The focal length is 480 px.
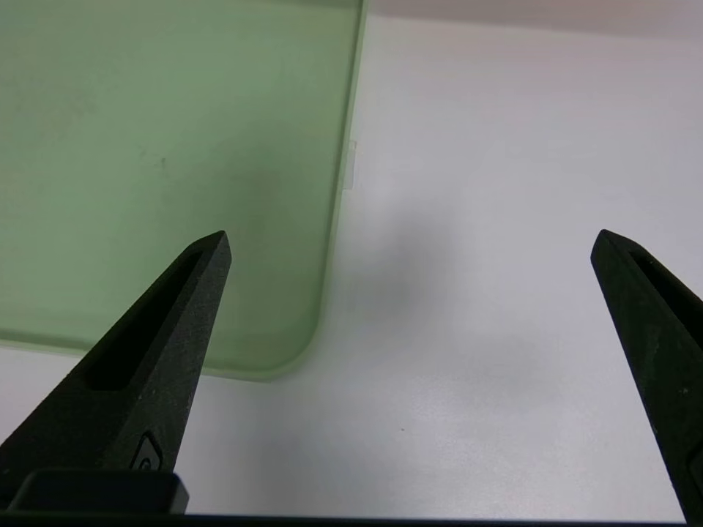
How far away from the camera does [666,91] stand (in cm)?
27.8

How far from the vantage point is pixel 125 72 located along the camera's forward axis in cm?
29.9

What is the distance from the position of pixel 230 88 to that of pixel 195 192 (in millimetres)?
69

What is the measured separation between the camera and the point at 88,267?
10.82 inches

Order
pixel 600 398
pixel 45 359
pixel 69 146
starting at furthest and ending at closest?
pixel 69 146 > pixel 45 359 > pixel 600 398

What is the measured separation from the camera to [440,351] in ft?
0.833

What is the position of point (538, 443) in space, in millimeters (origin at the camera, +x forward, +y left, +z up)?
(241, -97, -93)

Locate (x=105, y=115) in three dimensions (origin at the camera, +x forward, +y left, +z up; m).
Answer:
(0.294, 0.150, 0.090)

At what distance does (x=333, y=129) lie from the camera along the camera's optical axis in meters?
0.284

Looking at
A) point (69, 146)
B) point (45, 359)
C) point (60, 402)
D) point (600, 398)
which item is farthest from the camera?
point (69, 146)

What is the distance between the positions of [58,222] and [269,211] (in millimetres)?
124

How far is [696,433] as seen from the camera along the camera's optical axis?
0.247 feet

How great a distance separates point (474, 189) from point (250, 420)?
0.178 metres

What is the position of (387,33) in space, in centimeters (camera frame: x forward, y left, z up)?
(29.6, -2.2, 14.4)

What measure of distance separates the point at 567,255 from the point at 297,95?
18.3 cm

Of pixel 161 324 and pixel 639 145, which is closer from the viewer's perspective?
pixel 161 324

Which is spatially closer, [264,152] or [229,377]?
[229,377]

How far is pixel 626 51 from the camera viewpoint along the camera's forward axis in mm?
285

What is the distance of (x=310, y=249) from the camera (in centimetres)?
27.0

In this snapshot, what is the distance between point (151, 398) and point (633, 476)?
25.3 centimetres

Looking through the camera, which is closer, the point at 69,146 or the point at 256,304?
the point at 256,304

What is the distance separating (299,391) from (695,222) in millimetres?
241

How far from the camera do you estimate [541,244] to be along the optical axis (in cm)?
26.3
